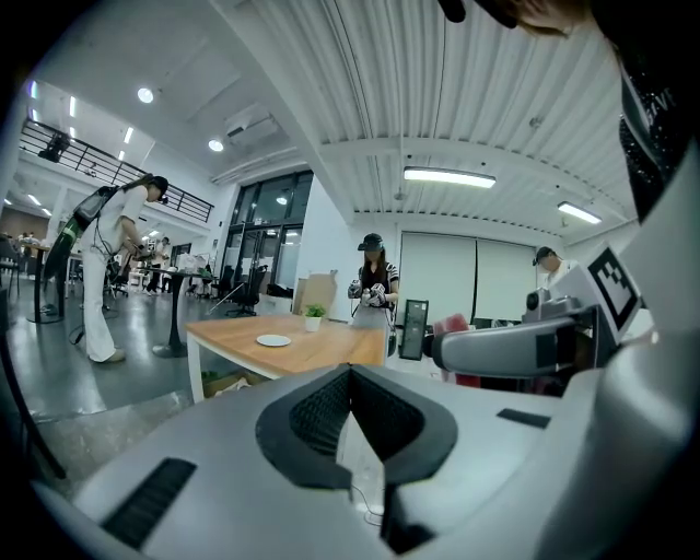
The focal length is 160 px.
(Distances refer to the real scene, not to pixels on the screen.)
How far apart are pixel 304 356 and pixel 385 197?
3107 millimetres

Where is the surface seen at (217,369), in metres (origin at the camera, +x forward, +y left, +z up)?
(0.998, 1.041, -0.692)

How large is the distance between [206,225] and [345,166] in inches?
225.65

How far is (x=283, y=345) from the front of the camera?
679 millimetres

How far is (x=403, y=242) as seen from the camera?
11.606 feet

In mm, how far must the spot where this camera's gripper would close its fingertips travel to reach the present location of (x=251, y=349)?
644

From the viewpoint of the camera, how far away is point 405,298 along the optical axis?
11.349 ft

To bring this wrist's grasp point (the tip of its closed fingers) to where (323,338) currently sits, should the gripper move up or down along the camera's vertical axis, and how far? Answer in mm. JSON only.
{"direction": "down", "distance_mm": 268}

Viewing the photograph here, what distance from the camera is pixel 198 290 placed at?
156.22 inches

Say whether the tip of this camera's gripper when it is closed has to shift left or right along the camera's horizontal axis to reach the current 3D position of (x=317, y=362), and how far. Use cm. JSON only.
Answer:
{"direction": "left", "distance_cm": 12.6}

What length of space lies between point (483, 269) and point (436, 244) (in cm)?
125.2

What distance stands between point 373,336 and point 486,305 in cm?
354.0

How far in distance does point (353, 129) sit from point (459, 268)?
3.298 meters

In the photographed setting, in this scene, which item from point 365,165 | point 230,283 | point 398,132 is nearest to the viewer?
point 398,132

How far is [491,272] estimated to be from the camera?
3.092m

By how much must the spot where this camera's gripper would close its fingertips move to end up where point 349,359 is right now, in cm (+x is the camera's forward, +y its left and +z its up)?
(52.7, 1.0, -26.6)

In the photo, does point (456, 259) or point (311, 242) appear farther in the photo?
point (311, 242)

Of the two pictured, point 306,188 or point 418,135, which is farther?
point 306,188

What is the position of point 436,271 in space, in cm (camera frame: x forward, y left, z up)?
(335.7, -189.3, 20.2)

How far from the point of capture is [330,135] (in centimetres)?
163.0

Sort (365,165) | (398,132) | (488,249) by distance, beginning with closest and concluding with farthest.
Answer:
(398,132) → (365,165) → (488,249)

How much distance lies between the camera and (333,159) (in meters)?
1.881

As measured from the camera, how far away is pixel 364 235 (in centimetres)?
362.0

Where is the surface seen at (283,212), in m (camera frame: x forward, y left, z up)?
(4.537, 1.974, 2.043)

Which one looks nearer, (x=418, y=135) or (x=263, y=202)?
(x=418, y=135)

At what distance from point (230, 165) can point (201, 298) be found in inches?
183.35

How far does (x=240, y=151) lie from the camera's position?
394.0cm
